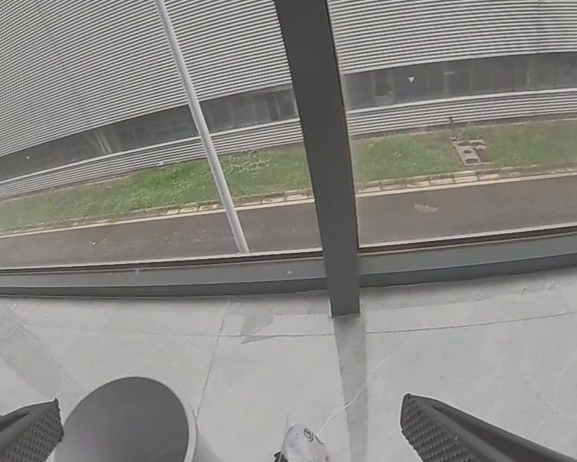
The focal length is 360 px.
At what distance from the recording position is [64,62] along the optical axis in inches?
25.41

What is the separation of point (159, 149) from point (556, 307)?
3.117ft

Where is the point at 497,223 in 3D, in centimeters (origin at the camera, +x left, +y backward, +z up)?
(-50.5, -83.7, 1.5)

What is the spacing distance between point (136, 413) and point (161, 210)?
511mm

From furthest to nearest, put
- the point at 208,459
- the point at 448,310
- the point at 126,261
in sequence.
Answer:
the point at 126,261, the point at 448,310, the point at 208,459

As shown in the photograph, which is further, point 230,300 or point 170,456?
point 230,300

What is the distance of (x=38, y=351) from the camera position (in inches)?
33.81

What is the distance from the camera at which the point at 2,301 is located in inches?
41.64

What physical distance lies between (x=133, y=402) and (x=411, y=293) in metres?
0.63

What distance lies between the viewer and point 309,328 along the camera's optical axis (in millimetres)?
812

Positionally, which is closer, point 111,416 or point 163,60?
point 111,416

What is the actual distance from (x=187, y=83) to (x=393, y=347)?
682mm

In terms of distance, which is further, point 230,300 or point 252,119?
point 230,300

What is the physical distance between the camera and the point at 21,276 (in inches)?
42.57

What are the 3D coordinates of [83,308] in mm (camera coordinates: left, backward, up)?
(608, -971, -239)

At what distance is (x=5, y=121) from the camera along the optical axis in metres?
0.73

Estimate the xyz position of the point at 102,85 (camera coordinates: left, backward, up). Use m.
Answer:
(0.390, -0.681, 0.315)

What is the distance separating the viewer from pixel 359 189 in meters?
0.81

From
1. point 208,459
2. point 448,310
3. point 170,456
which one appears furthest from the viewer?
point 448,310

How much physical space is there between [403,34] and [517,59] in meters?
0.23

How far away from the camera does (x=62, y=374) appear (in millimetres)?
791

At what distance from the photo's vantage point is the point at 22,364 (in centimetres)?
82.4

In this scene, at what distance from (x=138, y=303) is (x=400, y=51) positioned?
88.7 centimetres
